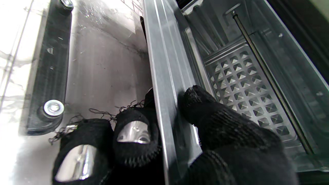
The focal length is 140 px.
> Does the surface at (132, 80) appear closer to the camera than the perforated floor plate at (247, 84) in this picture? Write 1 for yes and 0 for no.
1
> I want to know how far the surface at (100, 112) is from the camera. (in inches)
6 in
> Which one is less deep in the scene, the surface at (89, 43) or the surface at (20, 52)?
the surface at (20, 52)
> Range to the surface at (244, 60) (inches)?
12 in
> Compute the depth of the surface at (44, 68) in camera coordinates. (in inches)
4 in
> Give me the depth of the surface at (311, 11). (in inches)
4 in
